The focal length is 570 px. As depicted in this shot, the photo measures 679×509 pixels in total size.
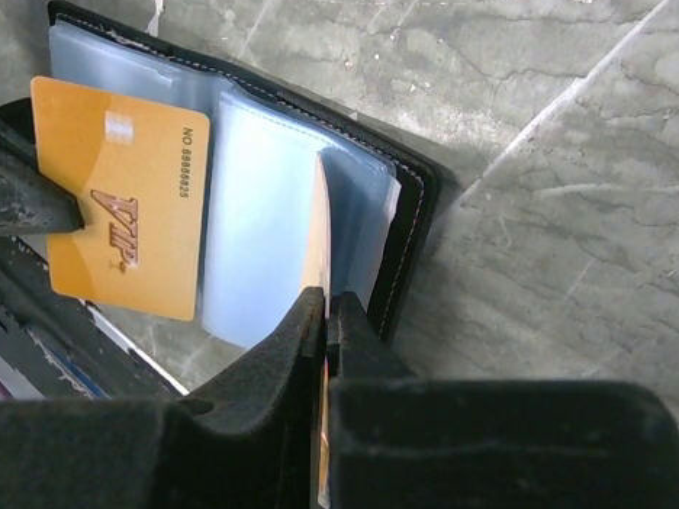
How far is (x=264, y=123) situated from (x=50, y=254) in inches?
3.86

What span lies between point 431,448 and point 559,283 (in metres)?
0.119

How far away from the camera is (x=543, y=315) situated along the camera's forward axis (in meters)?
0.146

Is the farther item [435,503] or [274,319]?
[274,319]

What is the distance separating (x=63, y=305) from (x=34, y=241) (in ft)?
0.126

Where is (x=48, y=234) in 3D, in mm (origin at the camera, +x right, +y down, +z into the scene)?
(-97, -7, 192)

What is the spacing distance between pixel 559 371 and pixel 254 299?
10.2 centimetres

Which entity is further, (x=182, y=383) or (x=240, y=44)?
(x=182, y=383)

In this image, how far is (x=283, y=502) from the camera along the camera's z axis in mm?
59

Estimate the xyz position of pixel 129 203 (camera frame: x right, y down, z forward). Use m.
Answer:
(-0.070, -0.017, 0.192)

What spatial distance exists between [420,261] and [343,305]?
0.042 meters

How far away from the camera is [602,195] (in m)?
0.125

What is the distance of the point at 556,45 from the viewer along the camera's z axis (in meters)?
0.119

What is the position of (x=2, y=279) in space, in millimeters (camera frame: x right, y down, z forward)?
(-211, 15, 361)

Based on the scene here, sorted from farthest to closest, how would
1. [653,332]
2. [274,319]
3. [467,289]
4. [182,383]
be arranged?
[182,383]
[274,319]
[467,289]
[653,332]

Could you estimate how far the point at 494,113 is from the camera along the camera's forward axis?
0.133 metres

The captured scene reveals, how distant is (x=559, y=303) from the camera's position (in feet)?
0.465

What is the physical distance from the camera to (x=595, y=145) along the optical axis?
0.401 feet

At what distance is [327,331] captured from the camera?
0.378ft

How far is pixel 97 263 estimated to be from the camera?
20.6 centimetres

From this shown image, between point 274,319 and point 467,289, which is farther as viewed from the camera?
point 274,319

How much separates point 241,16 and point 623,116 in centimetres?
11.0

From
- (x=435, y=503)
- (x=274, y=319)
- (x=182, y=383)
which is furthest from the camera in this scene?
(x=182, y=383)
